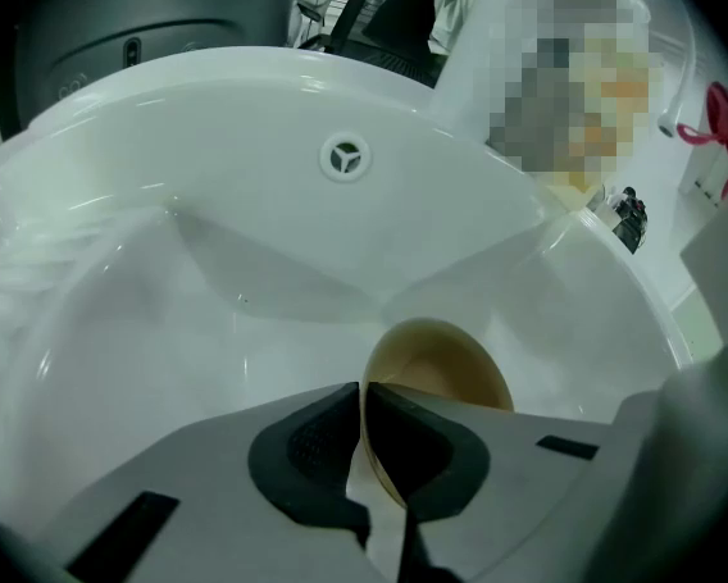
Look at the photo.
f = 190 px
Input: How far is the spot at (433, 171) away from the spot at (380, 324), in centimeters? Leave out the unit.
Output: 11.8
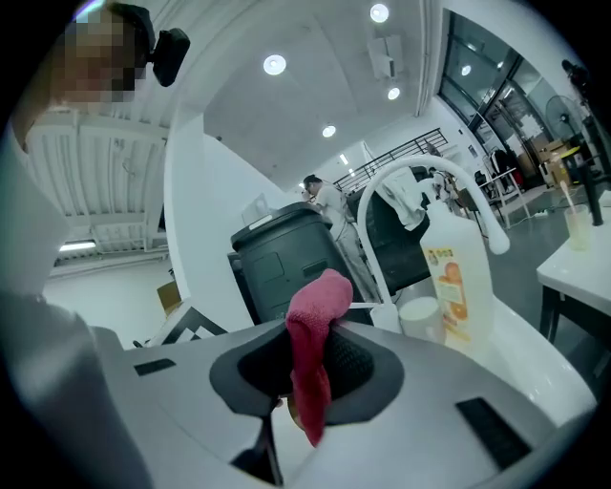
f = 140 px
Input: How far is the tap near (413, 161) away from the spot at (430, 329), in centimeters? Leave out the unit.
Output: 28.2
